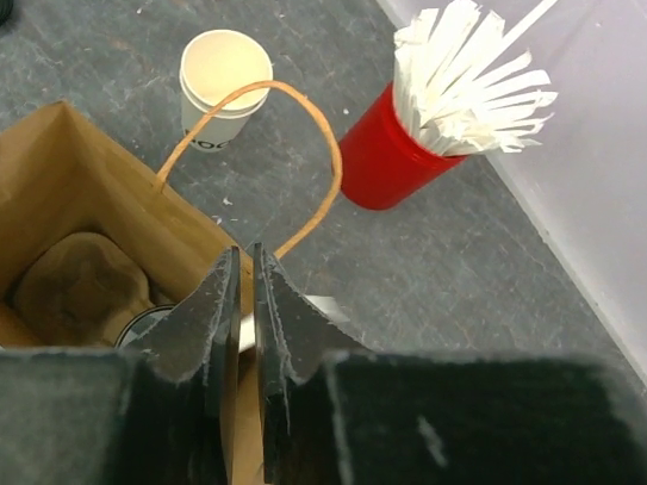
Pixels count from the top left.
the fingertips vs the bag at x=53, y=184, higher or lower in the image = lower
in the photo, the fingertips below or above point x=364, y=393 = above
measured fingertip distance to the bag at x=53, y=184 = 24.2 cm
